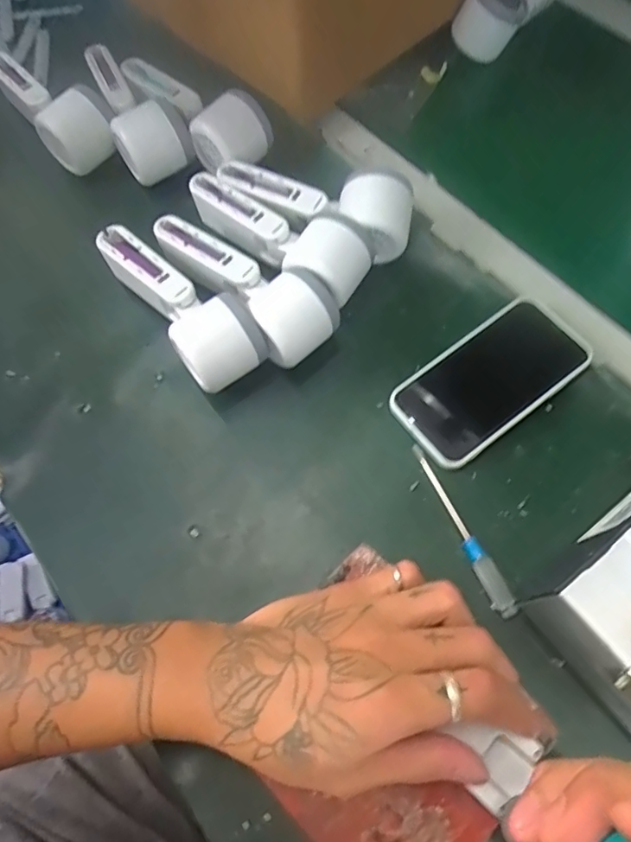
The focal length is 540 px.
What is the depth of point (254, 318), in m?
0.400
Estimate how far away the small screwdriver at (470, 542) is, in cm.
36.8
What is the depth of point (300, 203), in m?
0.434
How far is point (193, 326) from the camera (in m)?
0.396
